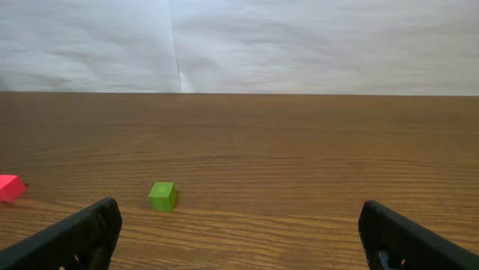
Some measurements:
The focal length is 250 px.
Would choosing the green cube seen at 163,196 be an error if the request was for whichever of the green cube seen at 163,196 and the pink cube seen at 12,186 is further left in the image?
yes
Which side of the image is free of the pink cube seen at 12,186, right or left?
right
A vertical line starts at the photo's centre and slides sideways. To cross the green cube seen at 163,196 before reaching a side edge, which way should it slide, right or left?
left
